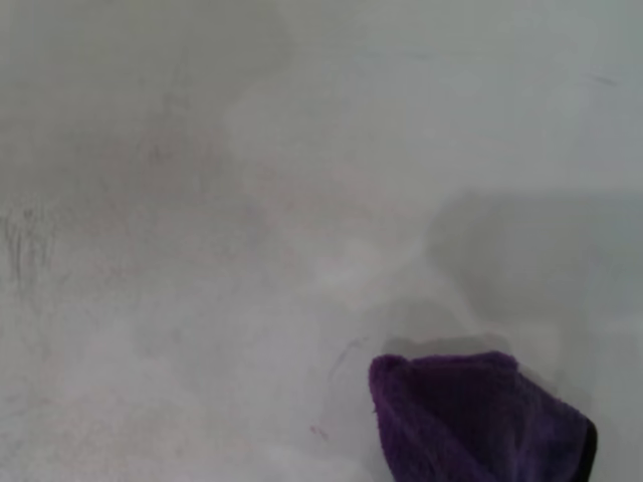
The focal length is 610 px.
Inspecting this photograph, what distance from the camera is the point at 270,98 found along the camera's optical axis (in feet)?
0.855

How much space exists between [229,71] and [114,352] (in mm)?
125

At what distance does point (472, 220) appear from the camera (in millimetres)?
259

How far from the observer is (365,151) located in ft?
0.854

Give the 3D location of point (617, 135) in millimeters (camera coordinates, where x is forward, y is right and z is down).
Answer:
(274, 129, -48)

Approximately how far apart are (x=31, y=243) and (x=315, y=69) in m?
0.136

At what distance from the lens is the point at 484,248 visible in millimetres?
256

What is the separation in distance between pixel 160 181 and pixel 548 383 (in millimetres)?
177

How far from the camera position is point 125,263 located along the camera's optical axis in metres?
0.240

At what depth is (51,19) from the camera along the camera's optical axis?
0.849 feet

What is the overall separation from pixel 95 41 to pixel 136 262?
0.317 feet

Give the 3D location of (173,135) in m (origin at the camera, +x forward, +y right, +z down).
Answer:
(0.253, -0.064, -0.045)

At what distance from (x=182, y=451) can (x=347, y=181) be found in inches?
4.90

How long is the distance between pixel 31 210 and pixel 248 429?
0.120m

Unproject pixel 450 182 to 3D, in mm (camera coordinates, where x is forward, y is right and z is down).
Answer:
(261, 52, -26)

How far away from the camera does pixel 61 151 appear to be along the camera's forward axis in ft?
0.811

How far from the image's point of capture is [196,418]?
0.761ft

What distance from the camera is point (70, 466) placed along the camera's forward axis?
22.5cm
